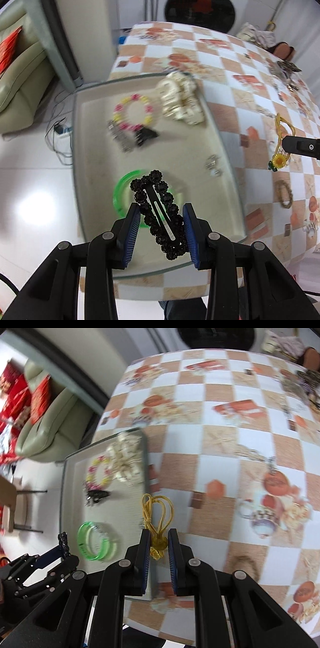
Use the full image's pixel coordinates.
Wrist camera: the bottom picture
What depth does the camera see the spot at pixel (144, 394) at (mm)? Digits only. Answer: 330
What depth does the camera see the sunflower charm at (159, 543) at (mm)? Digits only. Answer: 121
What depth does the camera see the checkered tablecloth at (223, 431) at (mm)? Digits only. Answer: 239
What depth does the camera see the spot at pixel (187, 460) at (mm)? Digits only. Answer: 250
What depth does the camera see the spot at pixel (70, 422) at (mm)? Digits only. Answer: 831
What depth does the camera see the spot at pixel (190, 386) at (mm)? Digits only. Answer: 290
